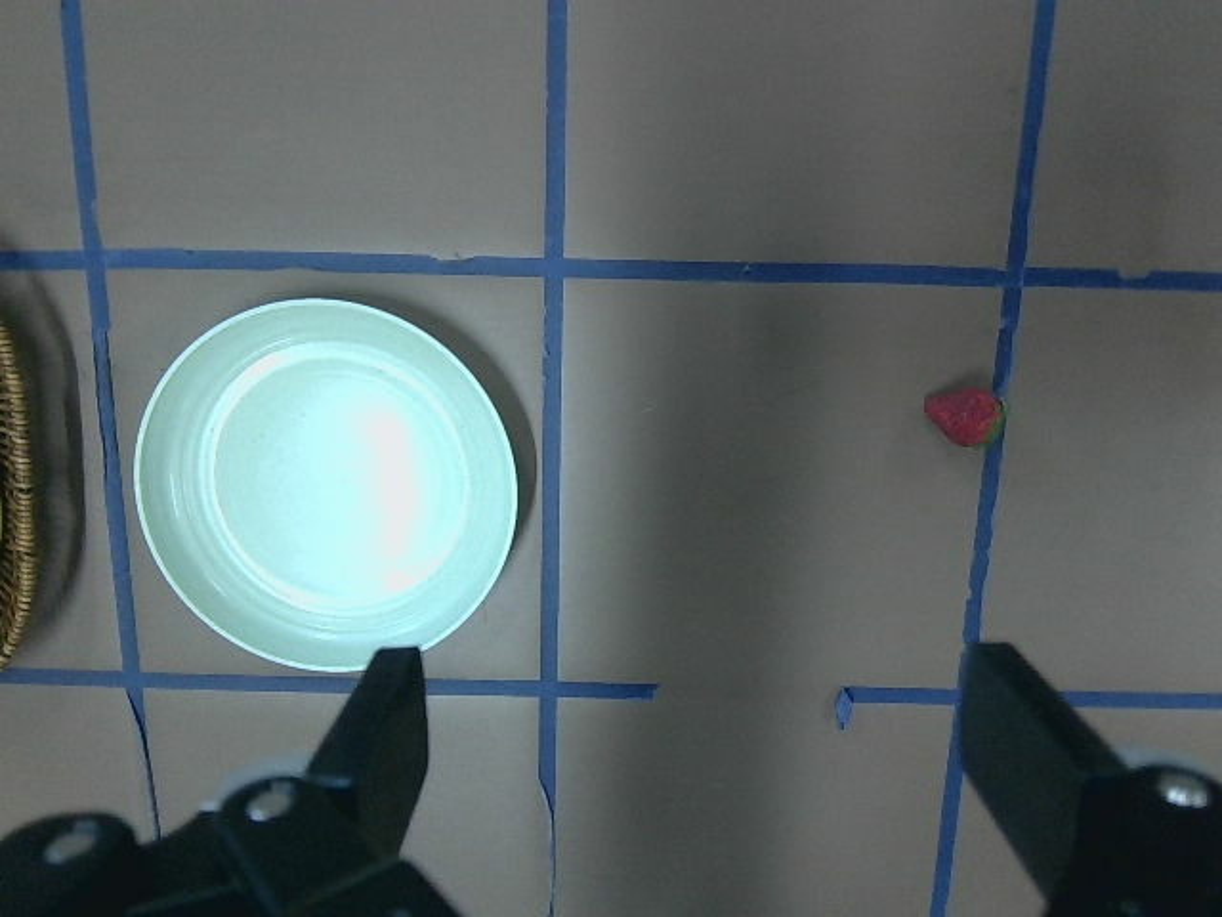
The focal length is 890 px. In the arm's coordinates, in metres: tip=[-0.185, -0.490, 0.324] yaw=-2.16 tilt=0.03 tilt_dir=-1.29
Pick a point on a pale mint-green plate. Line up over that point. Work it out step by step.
Pale mint-green plate: pixel (329, 486)
Where the gripper would land: (649, 417)
Offset right in the image ≈ -0.173 m
Offset up in the image ≈ -0.034 m
Image right, in the arm's axes = (cos(yaw), sin(yaw)) = (cos(-2.16), sin(-2.16)) = (-0.556, -0.831)
Image up, in the arm's axes = (-sin(yaw), cos(yaw)) = (0.831, -0.556)
Move = offset right × image right + offset up × image up = -0.173 × (-0.556, -0.831) + (-0.034) × (0.831, -0.556) = (0.068, 0.163) m
New position = tip + move = (-0.185, -0.490) + (0.068, 0.163) = (-0.117, -0.327) m
Distance to move = √(0.068² + 0.163²) = 0.177 m
Already lined up (within 0.02 m)? 0.177 ≥ 0.02, so no
